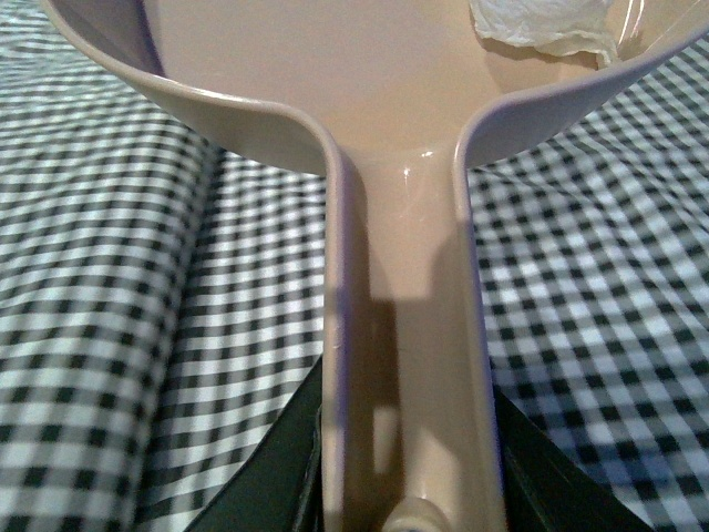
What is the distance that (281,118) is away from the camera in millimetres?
91

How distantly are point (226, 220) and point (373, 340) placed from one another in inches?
13.94

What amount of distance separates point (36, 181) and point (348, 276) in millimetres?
384

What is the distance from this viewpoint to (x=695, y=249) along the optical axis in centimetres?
31.2

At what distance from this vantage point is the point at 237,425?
0.915 ft

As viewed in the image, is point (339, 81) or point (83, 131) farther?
point (83, 131)

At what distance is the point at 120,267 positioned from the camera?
0.296 m

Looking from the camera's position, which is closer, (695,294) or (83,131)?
(695,294)

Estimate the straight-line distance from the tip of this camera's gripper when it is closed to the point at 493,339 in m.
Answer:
0.213

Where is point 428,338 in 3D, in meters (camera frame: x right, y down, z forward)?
(0.015, 0.013, 0.089)

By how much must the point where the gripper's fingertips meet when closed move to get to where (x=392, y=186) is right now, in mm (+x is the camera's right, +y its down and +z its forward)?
(1, -42, 5)

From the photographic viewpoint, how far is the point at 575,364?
27.6 centimetres

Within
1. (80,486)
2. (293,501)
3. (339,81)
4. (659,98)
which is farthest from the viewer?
(659,98)

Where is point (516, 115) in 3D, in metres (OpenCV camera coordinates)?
(0.035, -0.034, 0.095)

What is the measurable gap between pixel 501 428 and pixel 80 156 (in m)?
0.415

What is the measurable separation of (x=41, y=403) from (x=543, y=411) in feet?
0.907

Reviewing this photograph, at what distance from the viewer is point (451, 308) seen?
0.085 m

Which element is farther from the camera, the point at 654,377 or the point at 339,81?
the point at 654,377

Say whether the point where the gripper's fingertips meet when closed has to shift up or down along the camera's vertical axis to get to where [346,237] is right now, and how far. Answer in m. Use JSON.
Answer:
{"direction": "up", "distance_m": 0.028}

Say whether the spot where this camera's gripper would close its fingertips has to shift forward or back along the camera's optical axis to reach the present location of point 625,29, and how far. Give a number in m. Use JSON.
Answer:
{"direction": "forward", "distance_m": 0.046}

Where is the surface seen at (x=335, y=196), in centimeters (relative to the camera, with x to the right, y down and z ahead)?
(-0.4, -1.5, 8.6)

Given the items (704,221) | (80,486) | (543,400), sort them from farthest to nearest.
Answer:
(704,221), (543,400), (80,486)

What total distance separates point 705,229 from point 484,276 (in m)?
0.169

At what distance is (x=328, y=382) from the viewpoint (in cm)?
7.5

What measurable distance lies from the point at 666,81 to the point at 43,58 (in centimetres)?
72.9

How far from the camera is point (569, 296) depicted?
30.9 centimetres

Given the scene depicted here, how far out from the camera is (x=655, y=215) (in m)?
0.337
